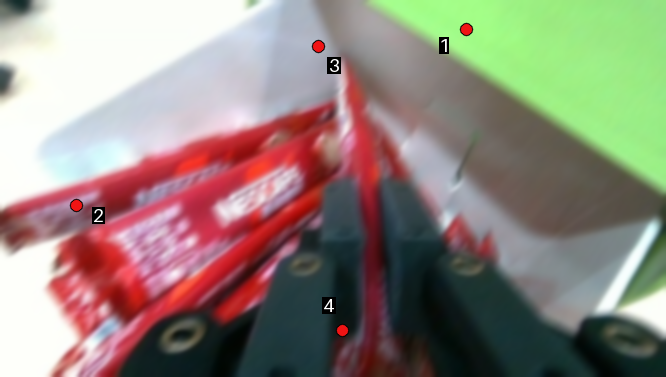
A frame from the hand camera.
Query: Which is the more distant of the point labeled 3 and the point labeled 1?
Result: the point labeled 3
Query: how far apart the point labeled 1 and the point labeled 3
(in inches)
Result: approximately 2.8 inches
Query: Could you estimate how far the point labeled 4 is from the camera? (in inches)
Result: approximately 3.1 inches
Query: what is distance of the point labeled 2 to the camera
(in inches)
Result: approximately 4.4 inches
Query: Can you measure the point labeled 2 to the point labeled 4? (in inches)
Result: approximately 3.6 inches
